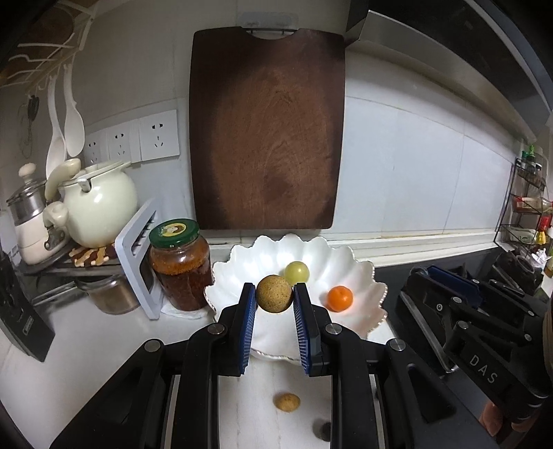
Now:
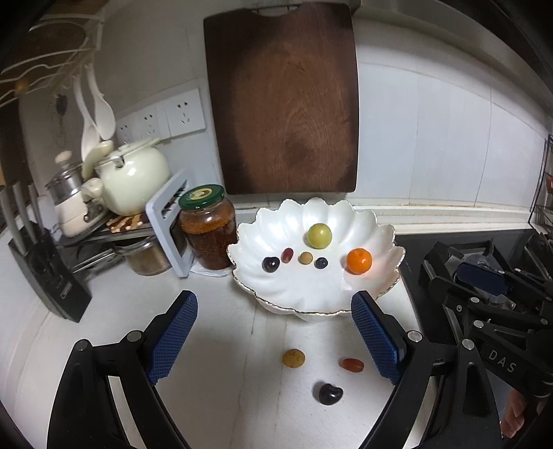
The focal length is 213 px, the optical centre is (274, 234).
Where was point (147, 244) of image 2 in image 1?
[114, 282]
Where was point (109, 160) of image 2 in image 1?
[75, 181]
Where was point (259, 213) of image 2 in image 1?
[233, 251]
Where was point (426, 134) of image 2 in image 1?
[402, 169]
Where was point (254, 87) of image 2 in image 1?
[237, 114]
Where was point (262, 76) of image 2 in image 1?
[247, 103]
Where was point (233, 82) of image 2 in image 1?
[216, 106]
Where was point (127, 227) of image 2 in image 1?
[92, 262]
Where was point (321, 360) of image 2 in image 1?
[316, 402]
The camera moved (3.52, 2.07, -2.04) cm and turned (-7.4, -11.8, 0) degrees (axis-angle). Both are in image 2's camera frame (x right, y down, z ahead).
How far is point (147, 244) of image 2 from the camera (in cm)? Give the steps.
Same point in image 1: (114, 282)
Lens distortion: too large to triangulate
Depth: about 34.6 cm
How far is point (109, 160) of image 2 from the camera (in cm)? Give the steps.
Same point in image 1: (75, 181)
Lens distortion: too large to triangulate
Depth: about 26.7 cm
